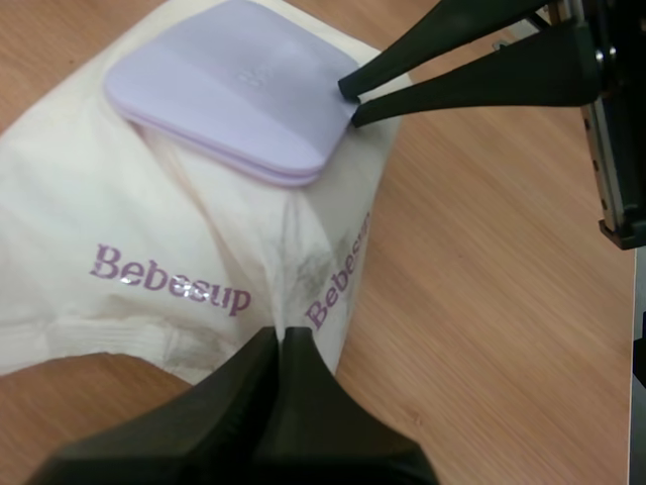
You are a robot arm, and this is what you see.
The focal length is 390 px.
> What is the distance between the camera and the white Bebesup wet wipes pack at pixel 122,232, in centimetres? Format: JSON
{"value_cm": 11.3}
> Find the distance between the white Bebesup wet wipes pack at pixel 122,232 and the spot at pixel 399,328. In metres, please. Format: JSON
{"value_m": 0.141}
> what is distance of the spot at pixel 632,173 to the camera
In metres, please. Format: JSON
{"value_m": 0.124}
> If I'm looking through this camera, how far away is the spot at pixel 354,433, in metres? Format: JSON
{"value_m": 0.062}
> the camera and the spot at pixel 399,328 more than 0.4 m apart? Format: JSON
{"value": false}
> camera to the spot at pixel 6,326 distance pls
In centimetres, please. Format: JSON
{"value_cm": 12.0}
